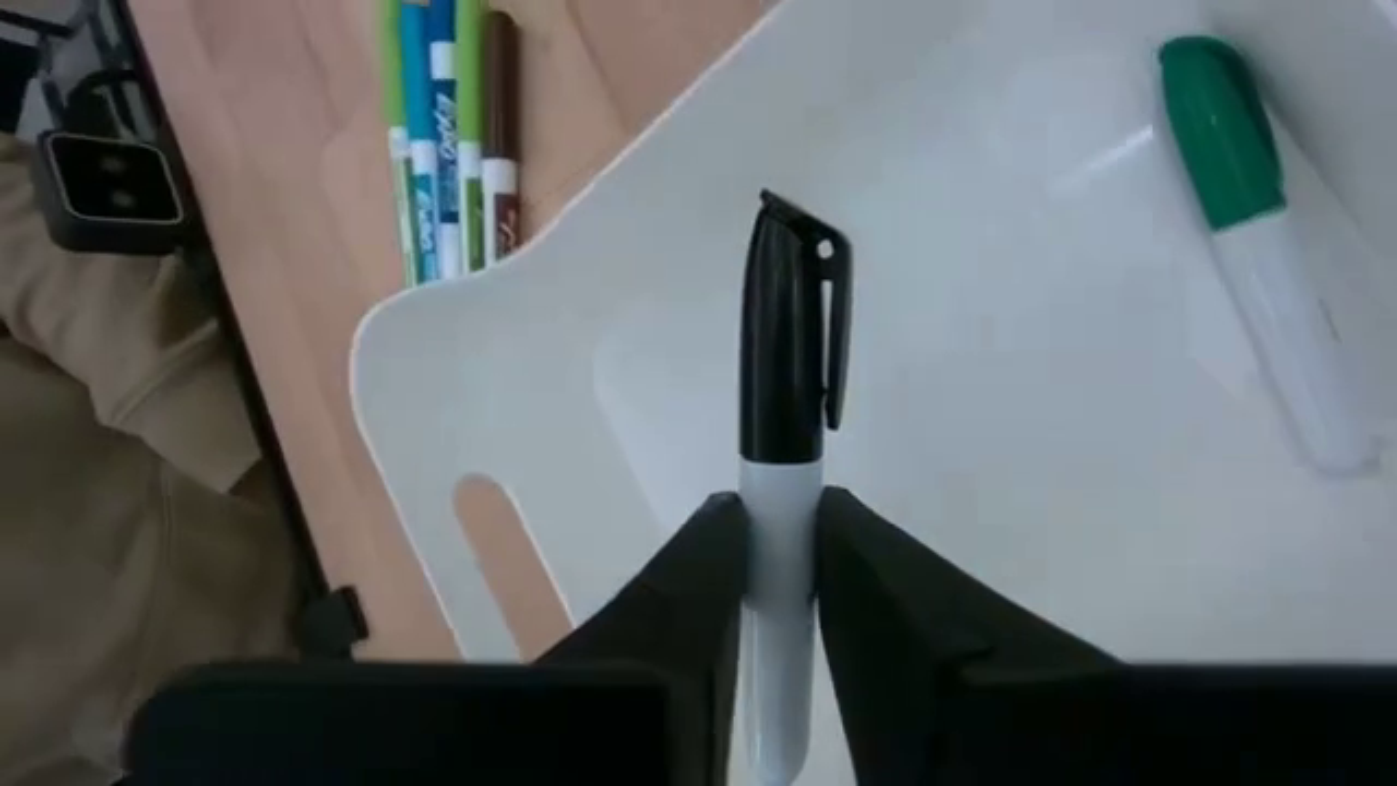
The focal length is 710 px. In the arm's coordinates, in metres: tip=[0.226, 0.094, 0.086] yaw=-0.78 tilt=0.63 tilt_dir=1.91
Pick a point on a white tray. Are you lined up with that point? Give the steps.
White tray: at (983, 263)
Going straight down, the gripper lands at: (924, 444)
Offset right in the image ≈ 0.013 m
Offset up in the image ≈ 0.045 m
Image right, in the arm's axes = (cos(yaw), sin(yaw)) = (cos(-0.78), sin(-0.78)) = (0.711, -0.703)
Image up, in the arm's axes = (-sin(yaw), cos(yaw)) = (0.703, 0.711)
Move = offset right × image right + offset up × image up = 0.013 × (0.711, -0.703) + 0.045 × (0.703, 0.711) = (0.041, 0.023) m
Target = tip + move = (0.226, 0.094) + (0.041, 0.023) = (0.267, 0.117) m
Distance to move = √(0.041² + 0.023²) = 0.047 m
Lined up (within 0.02 m)? 0.047 ≥ 0.02, so no
